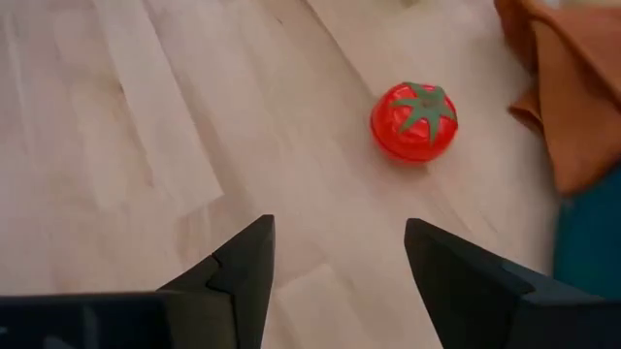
Measured from the camera, the tomato near (413, 120) is 18.7 cm away.
Looking through the camera, the spot at pixel (21, 109) is about 28.6 cm away.
The depth at the spot at pixel (382, 116) is 19.8 cm.
The distance from the camera to the spot at pixel (605, 68) is 18.7 cm.
From the spot at pixel (495, 190) to the spot at pixel (605, 68) it is 9.3 cm.
Between the tomato near (413, 120) and the spot at pixel (524, 183), the distance is 9.8 cm.
Looking through the camera, the spot at pixel (524, 183) is about 21.5 cm away.
In camera coordinates, the spot at pixel (414, 24) has a depth of 26.8 cm.
